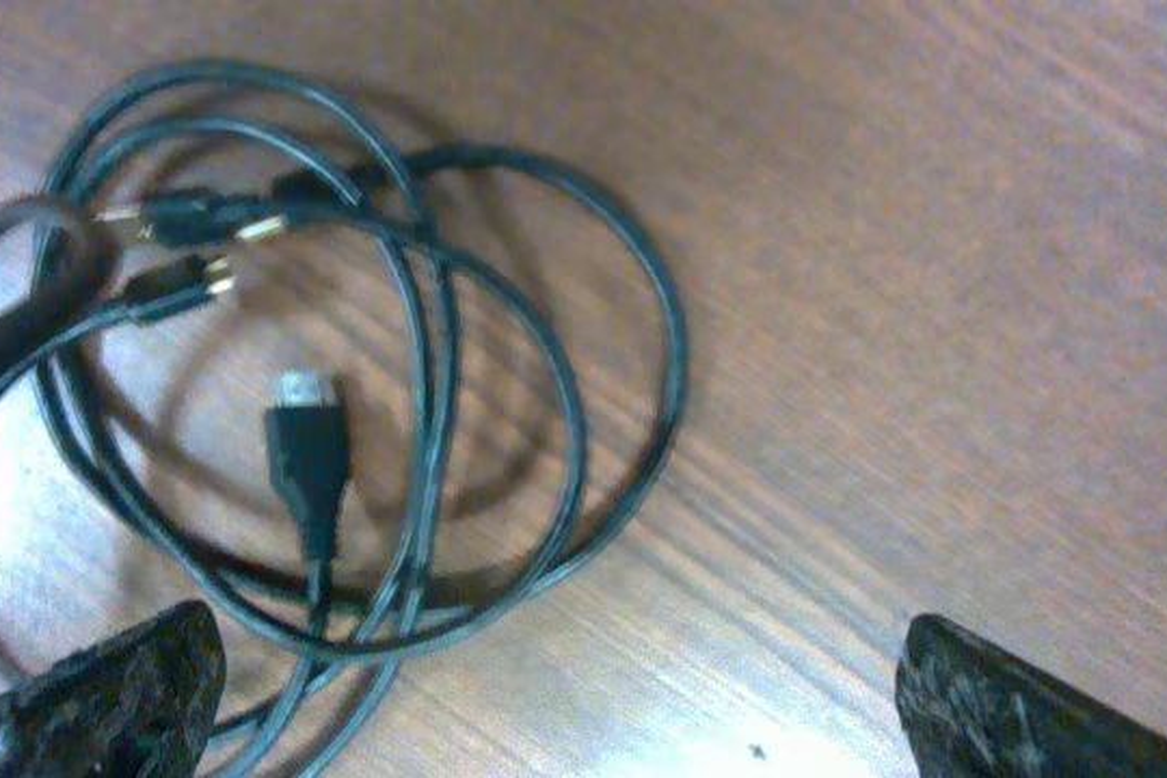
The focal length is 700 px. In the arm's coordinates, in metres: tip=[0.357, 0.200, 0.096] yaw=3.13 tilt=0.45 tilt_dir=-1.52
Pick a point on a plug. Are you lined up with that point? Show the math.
Plug: pixel (305, 420)
Where the gripper would land: (577, 520)
Error right in the picture ≈ -0.073 m
Error up in the picture ≈ 0.026 m
Picture right, in the arm's axes = (cos(yaw), sin(yaw)) = (cos(3.13), sin(3.13)) = (-1.000, 0.012)
Picture up, in the arm's axes = (-sin(yaw), cos(yaw)) = (-0.012, -1.000)
Move = error right * picture right + error up * picture up = -0.073 * (-1.000, 0.012) + 0.026 * (-0.012, -1.000) = (0.073, -0.027) m
Target = tip + move = (0.357, 0.200) + (0.073, -0.027) = (0.430, 0.173) m
Distance to move = sqrt(0.073^2 + (-0.027)^2) = 0.078 m
Lined up (within 0.02 m)? 0.078 >= 0.02, so no
